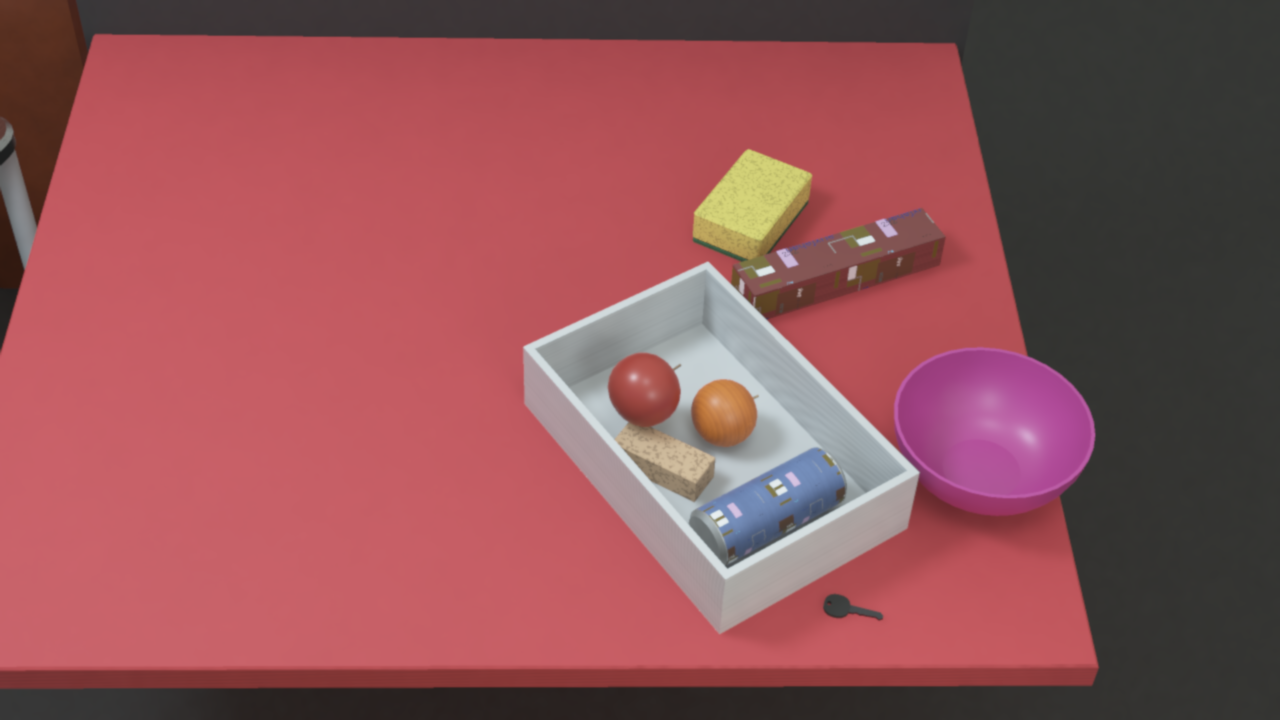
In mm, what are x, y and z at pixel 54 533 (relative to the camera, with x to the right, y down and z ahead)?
(-494, 146, 1561)

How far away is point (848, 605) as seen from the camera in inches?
60.28

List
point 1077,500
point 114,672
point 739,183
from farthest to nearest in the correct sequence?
point 1077,500
point 739,183
point 114,672

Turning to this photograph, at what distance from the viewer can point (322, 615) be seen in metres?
1.51

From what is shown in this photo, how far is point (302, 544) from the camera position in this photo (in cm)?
156.1

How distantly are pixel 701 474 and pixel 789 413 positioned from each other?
129 millimetres

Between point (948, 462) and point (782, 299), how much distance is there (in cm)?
23.0

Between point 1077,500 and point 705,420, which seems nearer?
point 705,420

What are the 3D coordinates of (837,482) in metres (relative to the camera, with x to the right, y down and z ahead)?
(0.167, 0.104, 1.566)

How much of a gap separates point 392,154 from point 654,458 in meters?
0.51

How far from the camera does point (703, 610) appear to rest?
1.52 m

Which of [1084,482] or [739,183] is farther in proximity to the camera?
[1084,482]

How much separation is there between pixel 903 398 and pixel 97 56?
3.190 ft

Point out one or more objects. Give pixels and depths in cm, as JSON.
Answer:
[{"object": "key", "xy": [846, 608], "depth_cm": 152.9}, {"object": "box", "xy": [839, 263], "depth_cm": 175.8}]

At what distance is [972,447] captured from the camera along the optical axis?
1.65m

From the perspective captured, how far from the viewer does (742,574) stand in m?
1.47

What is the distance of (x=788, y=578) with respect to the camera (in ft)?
4.99

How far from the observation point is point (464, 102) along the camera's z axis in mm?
1968
